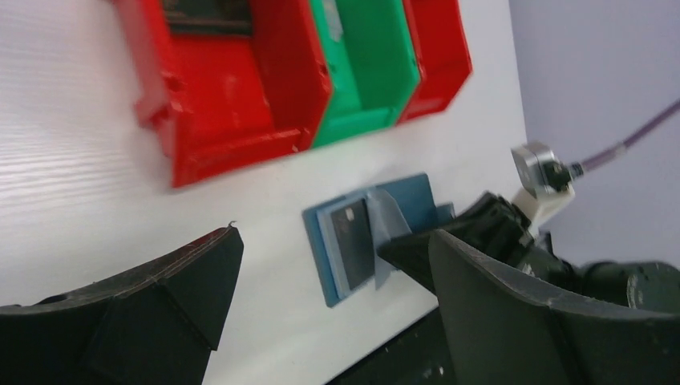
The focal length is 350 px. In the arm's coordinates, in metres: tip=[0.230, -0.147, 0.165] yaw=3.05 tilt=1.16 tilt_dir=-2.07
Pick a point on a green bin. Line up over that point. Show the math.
Green bin: at (362, 26)
Spot straight below the gripper: (200, 234)
Error right in the picture ~ 0.142 m
Error up in the picture ~ 0.218 m
Picture right, in the arm's axes = (cos(yaw), sin(yaw)) = (cos(3.05), sin(3.05)) = (-0.996, 0.091)
Picture up, in the arm's axes = (-sin(yaw), cos(yaw)) = (-0.091, -0.996)
Move = error right * picture right + error up * picture up = 0.142 * (-0.996, 0.091) + 0.218 * (-0.091, -0.996) = (-0.161, -0.204) m
Target = tip + move = (0.230, -0.147) + (-0.161, -0.204) = (0.069, -0.351) m
Distance to move = sqrt((-0.161)**2 + (-0.204)**2) = 0.260 m
Lined up before moving (within 0.02 m)? 0.260 >= 0.02, so no
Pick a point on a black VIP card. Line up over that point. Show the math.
Black VIP card: at (194, 16)
Spot straight below the gripper: (200, 234)
Error right in the picture ~ -0.022 m
Error up in the picture ~ 0.161 m
Picture right, in the arm's axes = (cos(yaw), sin(yaw)) = (cos(3.05), sin(3.05)) = (-0.996, 0.091)
Picture up, in the arm's axes = (-sin(yaw), cos(yaw)) = (-0.091, -0.996)
Move = error right * picture right + error up * picture up = -0.022 * (-0.996, 0.091) + 0.161 * (-0.091, -0.996) = (0.007, -0.162) m
Target = tip + move = (0.230, -0.147) + (0.007, -0.162) = (0.237, -0.309) m
Distance to move = sqrt(0.007**2 + (-0.162)**2) = 0.162 m
Lined up before moving (within 0.02 m)? 0.162 >= 0.02, so no
